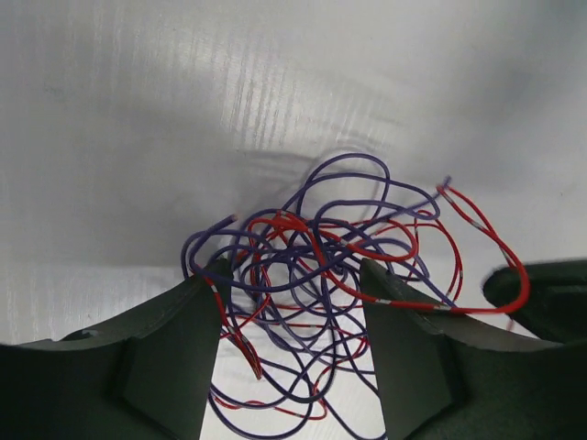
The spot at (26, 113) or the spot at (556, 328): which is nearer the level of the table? The spot at (26, 113)
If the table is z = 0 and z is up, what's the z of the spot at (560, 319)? Around 8.0 centimeters
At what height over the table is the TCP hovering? Around 1.5 centimeters
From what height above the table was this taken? Around 13.0 centimeters
